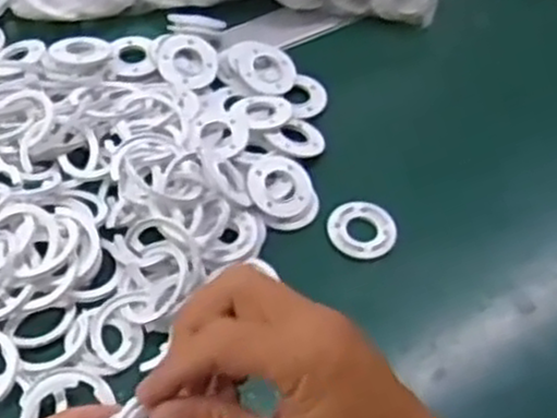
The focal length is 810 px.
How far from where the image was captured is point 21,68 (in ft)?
1.917

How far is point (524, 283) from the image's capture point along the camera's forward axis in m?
0.530

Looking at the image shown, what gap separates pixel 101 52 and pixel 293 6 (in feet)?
0.545

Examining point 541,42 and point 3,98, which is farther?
point 541,42

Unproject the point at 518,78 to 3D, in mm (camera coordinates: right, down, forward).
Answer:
(188, -103, 642)

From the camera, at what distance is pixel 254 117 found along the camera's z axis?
0.573 m

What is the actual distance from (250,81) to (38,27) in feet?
0.609

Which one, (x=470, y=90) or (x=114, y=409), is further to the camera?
(x=470, y=90)

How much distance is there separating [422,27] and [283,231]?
0.781 ft

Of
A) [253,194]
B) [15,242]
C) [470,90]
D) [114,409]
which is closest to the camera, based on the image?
[114,409]

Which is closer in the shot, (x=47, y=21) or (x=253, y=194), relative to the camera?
(x=253, y=194)

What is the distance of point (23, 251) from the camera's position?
475 millimetres

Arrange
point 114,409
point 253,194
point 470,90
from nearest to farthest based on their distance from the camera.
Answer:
point 114,409
point 253,194
point 470,90

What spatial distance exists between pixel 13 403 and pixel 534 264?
0.339m

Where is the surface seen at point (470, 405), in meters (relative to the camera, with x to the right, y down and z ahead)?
(0.113, 0.116, 0.478)

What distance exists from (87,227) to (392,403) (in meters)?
0.241

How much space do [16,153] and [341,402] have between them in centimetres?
31.5

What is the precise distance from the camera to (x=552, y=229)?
1.849 ft

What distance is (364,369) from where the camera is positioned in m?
0.322

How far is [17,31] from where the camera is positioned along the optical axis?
646 millimetres

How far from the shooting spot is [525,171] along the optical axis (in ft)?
1.957

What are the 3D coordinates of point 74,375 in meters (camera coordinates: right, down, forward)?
(-0.115, 0.094, 0.454)

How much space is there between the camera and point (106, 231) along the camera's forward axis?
0.512m
